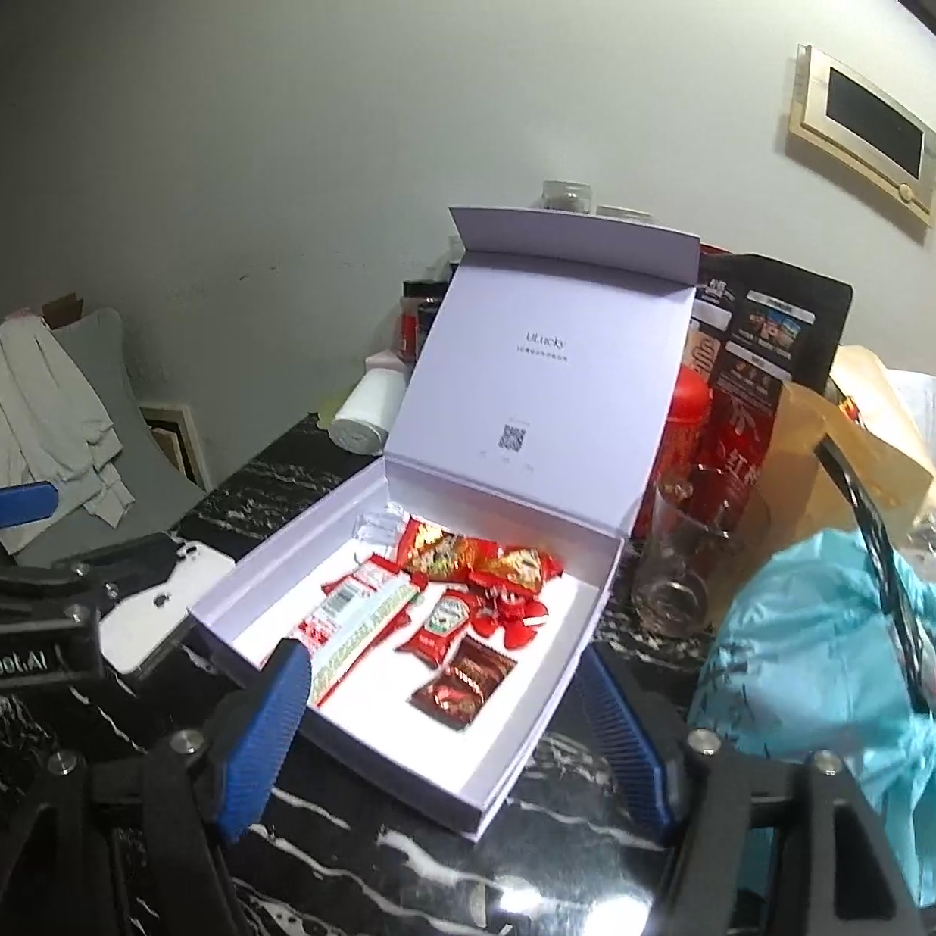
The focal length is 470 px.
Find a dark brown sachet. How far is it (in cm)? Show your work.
Location: (462, 682)
Endpoints: (443, 668), (486, 701)
Size in the image = sqrt((486 - 443)^2 + (701 - 668)^2) = 54 px
True size ≈ 3.5 cm
Depth = focal length * true size / size in the image = 470 * 3.5 / 54 = 30.5 cm
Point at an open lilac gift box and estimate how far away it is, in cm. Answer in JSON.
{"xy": [547, 391], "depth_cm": 36.7}
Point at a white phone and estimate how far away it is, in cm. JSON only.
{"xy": [159, 606], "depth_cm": 33.9}
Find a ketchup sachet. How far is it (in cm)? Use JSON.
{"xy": [443, 622], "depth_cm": 32.9}
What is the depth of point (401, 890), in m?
0.192
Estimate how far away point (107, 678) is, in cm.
28.5
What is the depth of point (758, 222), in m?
0.418
